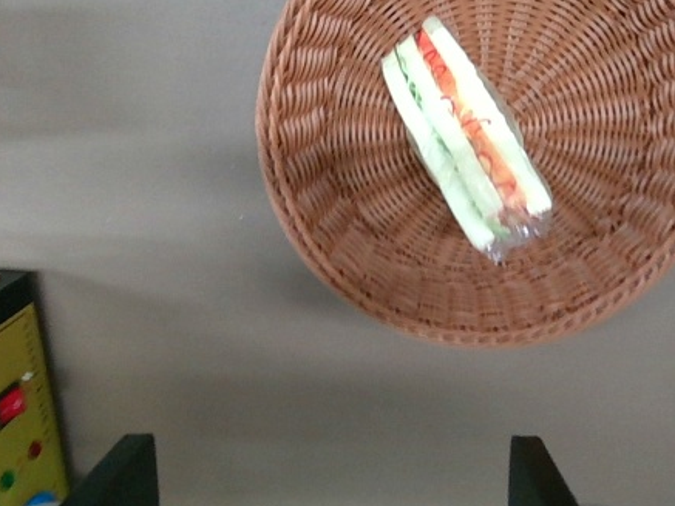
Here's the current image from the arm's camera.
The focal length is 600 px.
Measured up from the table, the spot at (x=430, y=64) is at 5.3 cm.
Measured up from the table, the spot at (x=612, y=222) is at 1.9 cm.
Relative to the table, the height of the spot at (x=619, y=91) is 1.5 cm.
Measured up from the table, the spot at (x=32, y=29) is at 0.0 cm.
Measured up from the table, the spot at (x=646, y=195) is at 2.6 cm.
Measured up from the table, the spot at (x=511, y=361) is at 0.0 cm.
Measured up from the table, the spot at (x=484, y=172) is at 11.1 cm.
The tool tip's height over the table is 29.4 cm.
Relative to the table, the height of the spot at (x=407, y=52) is 3.9 cm.
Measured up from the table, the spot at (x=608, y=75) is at 1.6 cm.
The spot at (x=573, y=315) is 5.5 cm above the table.
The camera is 42.8 cm above the table.
